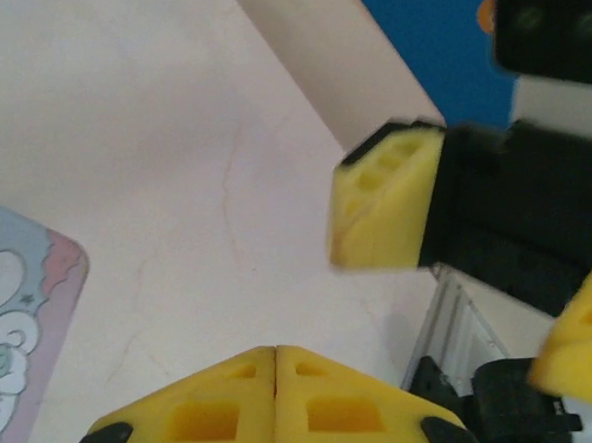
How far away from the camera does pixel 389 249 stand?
0.567 ft

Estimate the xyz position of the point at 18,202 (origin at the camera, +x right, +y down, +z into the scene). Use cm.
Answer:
(-18.5, -1.3, 29.6)

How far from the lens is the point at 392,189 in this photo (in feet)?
0.520

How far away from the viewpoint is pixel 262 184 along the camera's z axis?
50.1cm

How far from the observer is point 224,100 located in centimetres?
51.9

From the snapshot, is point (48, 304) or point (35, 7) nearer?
point (48, 304)

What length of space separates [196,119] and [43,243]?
275mm

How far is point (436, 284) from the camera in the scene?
702 millimetres

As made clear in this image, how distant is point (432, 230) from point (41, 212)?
25.4 centimetres

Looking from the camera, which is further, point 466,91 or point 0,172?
point 466,91

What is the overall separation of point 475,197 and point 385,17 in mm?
533

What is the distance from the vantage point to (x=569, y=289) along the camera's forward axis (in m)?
0.173

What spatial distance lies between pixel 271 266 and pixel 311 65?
390 mm

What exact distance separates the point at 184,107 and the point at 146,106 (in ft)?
0.158

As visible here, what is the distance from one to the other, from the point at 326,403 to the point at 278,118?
54.0 centimetres

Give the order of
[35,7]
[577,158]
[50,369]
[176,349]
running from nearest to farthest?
1. [577,158]
2. [50,369]
3. [176,349]
4. [35,7]

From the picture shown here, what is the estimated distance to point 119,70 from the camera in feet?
1.377

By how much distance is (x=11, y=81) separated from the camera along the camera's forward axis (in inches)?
13.01

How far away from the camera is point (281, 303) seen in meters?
0.439

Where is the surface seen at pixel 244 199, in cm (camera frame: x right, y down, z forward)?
(-5.2, -2.2, 46.8)

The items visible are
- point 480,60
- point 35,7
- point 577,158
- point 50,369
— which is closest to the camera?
point 577,158

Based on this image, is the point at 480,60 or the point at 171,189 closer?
the point at 171,189

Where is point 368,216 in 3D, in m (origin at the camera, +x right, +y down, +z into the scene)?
(0.024, -0.002, 0.154)
